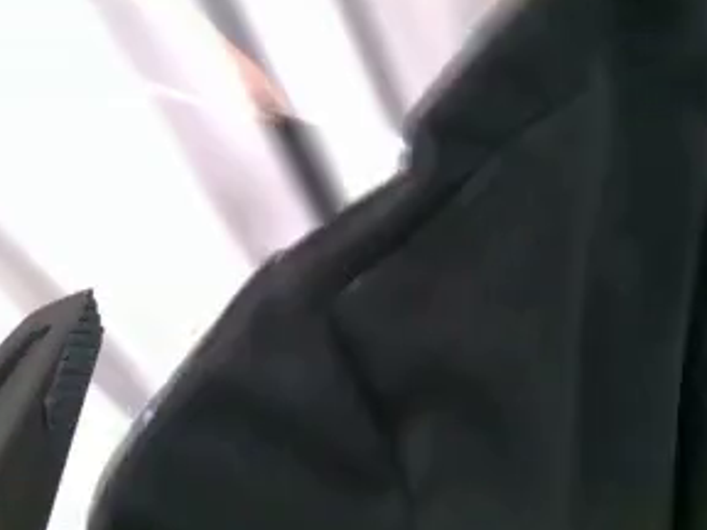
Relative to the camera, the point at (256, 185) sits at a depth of 4.4 feet.
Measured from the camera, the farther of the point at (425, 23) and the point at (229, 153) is the point at (425, 23).
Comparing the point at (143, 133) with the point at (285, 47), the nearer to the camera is the point at (143, 133).
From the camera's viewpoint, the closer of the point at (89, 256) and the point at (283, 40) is the point at (89, 256).
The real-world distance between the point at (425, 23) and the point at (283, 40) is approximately 1.4 feet.
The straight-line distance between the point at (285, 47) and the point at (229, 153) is 0.7 feet.
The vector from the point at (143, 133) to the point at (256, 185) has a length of 0.8 feet.
